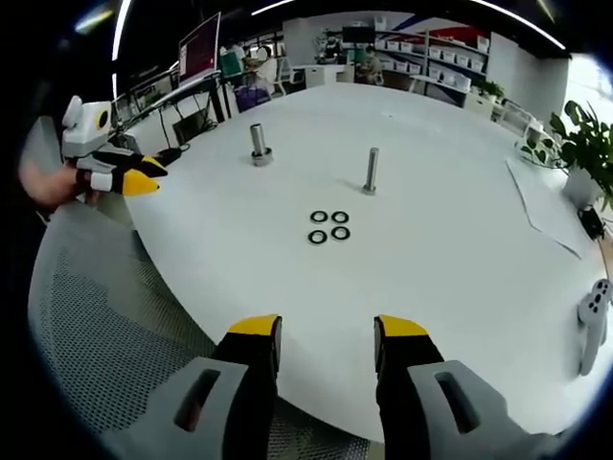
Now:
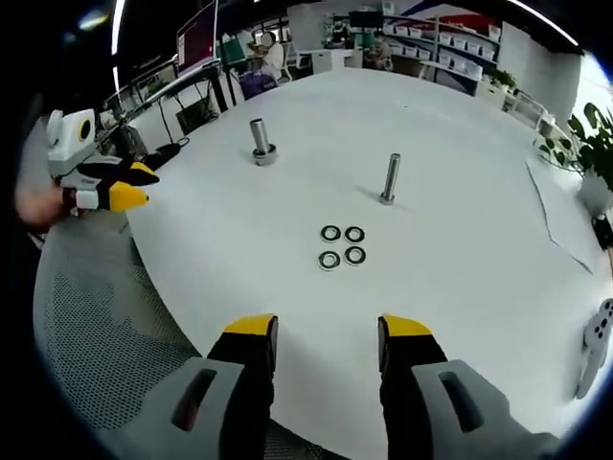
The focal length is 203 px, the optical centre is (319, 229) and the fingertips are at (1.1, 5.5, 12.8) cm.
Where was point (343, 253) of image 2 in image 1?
[330, 232]
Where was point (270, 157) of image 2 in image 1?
[266, 159]
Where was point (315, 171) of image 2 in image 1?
[306, 169]
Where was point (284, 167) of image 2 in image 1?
[279, 167]
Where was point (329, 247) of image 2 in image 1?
[317, 227]
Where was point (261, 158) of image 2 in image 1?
[258, 159]
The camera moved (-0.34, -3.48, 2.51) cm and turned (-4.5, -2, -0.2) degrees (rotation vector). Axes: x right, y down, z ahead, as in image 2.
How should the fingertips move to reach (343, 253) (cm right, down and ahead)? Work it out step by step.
Match in image 1: (330, 232)
Lens distortion: small
Corrected for the turn = (330, 232) rotated by (4.5, 2, 0.2) degrees = (337, 216)
Shift in y = 216 - 253 = -37 px
Pixels from centre = 216 - 229 = -13 px
Depth = (focal length · move down - pixels from centre · move ahead) / shift = (203 · (-3.48) - (-13) · 2.51) / (-37) = (-706.44 - (-32.63)) / (-37) = -673.81 / (-37) = 18.2 cm
Right of the camera = (x - centre x) · depth / focal length = (343 - 319) · 18.2 / 203 = 2.2 cm
Down from the camera = (y - centre y) · depth / focal length = (253 - 229) · 18.2 / 203 = 2.2 cm
Offset = (right, down, depth) - fingertips = (2.2, 2.2, 18.2) - (1.1, 5.5, 12.8) = (1.1, -3.3, 5.4) cm
Between the fingers? no
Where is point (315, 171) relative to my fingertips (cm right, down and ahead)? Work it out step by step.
Match in image 1: (306, 169)
Lens distortion: small
Corrected for the turn = (306, 169) rotated by (4.5, 2, 0.2) degrees = (313, 151)
Shift in y = 151 - 171 = -20 px
Pixels from centre = 151 - 229 = -78 px
Depth = (focal length · move down - pixels from centre · move ahead) / shift = (203 · (-3.48) - (-78) · 2.51) / (-20) = (-706.44 - (-195.78)) / (-20) = -510.66 / (-20) = 25.5 cm
Right of the camera ≈ -0.5 cm
Down from the camera ≈ -7.6 cm
Offset = (right, down, depth) - fingertips = (-0.5, -7.6, 25.5) - (1.1, 5.5, 12.8) = (-1.6, -13.1, 12.7) cm
Between the fingers? no
